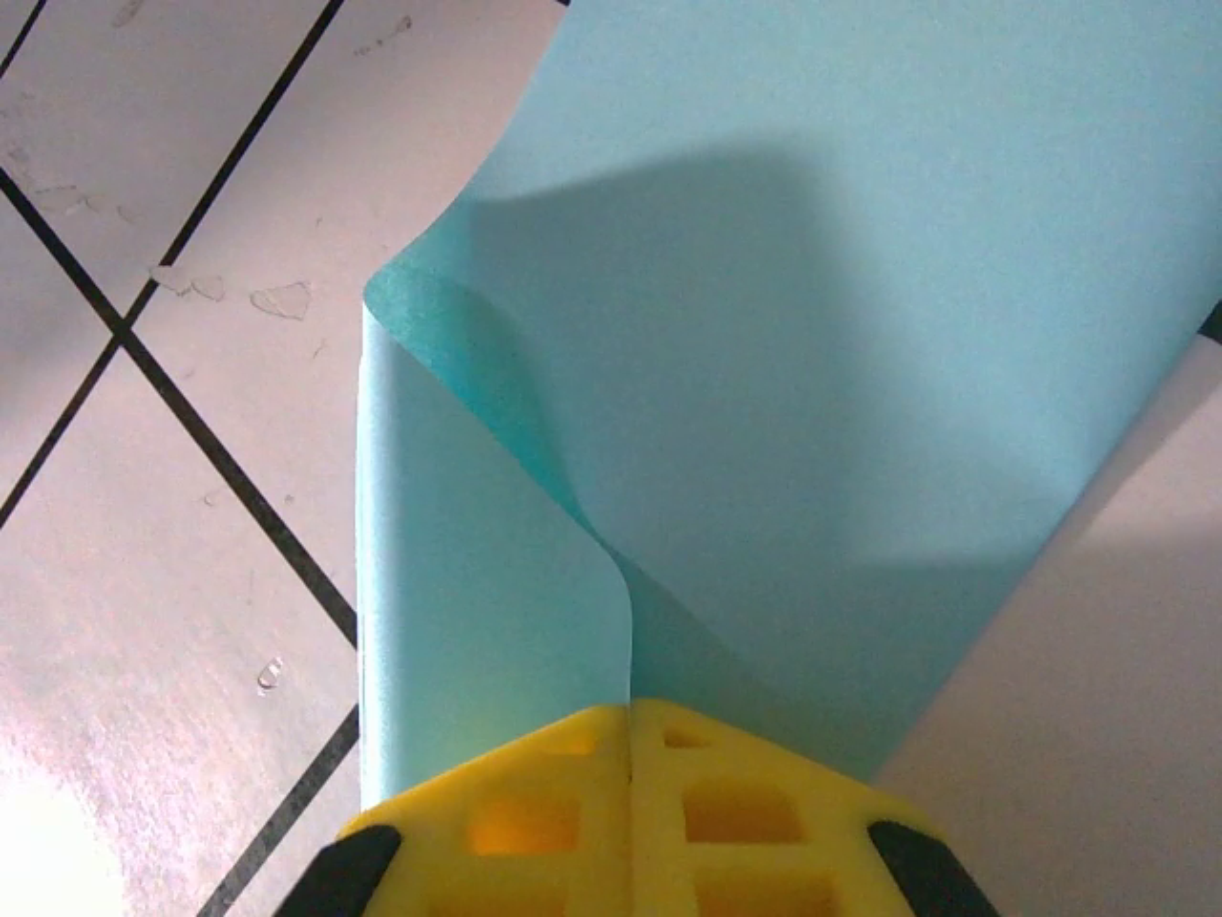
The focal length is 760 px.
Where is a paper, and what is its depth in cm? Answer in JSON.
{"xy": [812, 291], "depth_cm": 9.7}
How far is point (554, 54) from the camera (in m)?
0.121
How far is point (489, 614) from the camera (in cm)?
10.3
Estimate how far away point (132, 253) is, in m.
0.159
